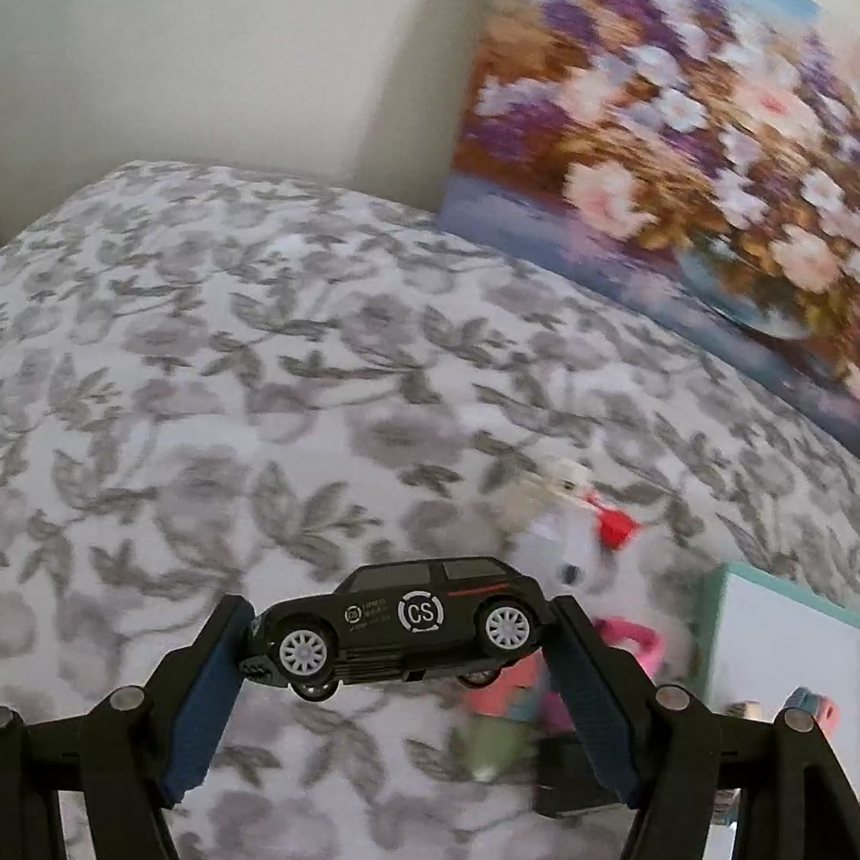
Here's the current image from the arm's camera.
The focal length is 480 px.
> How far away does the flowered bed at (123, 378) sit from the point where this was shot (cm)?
The camera is 32 cm from the flowered bed at (123, 378).
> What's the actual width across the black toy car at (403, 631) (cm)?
Something like 3 cm.
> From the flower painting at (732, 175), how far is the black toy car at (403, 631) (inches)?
18 in or so.
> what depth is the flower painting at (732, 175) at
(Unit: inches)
11 in.
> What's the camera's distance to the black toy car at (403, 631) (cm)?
Estimated at 10 cm.
